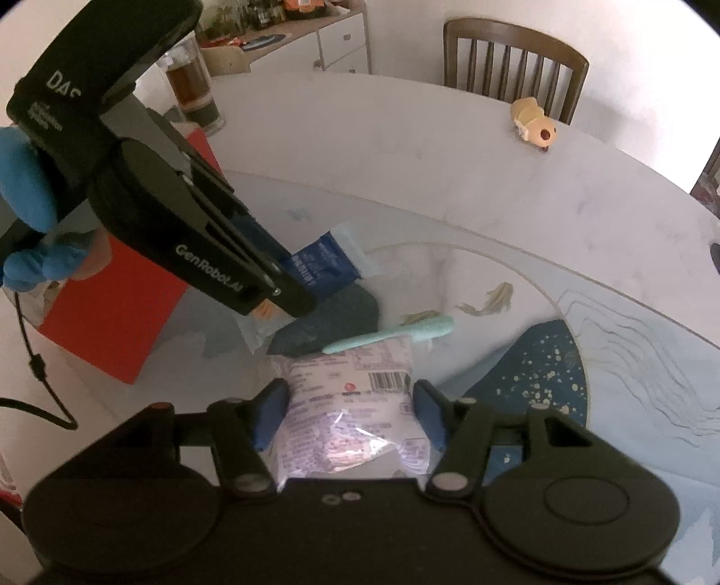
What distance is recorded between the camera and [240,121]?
42.6 cm

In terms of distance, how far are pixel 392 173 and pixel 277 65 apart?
558 millimetres

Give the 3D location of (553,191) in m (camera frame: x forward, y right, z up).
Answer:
(0.294, 0.213, 0.122)

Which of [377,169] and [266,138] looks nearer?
[377,169]

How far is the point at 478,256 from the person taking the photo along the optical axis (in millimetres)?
262

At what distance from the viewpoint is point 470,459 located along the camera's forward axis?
2.43 inches

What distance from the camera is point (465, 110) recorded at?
0.383 meters

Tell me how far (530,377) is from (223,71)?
785 millimetres

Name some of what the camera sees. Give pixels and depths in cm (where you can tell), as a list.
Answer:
- red box (113, 311): 20.6 cm
- pink bag (347, 419)

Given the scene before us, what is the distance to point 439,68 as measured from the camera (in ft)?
2.870

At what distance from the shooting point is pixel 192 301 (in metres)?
0.269

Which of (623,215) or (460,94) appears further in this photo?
(460,94)

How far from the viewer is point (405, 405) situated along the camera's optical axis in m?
0.120

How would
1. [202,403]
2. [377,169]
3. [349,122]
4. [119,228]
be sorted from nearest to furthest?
[119,228], [202,403], [377,169], [349,122]

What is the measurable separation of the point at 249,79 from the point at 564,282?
24.87 inches

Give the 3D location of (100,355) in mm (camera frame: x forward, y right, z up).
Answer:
(201, -190, -36)

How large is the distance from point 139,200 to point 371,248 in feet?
0.721

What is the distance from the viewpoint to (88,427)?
0.215 meters
